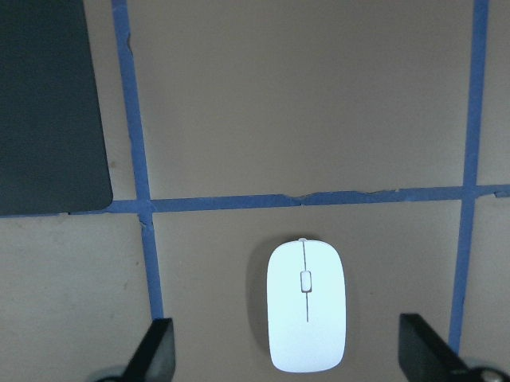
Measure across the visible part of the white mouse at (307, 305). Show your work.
Actual size ≈ 5.7 cm
Endpoints: (268, 305), (345, 305)
Apparent size = 345 - 268 = 77 px
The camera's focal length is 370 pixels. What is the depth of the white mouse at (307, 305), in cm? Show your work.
Depth = focal length · actual size / apparent size = 370 · 5.7 / 77 = 27.4 cm
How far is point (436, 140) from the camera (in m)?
0.263
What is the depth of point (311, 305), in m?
0.274
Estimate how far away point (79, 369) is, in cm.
30.9
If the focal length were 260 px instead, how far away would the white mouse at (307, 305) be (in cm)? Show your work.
Depth = focal length · actual size / apparent size = 260 · 5.7 / 77 = 19.2 cm
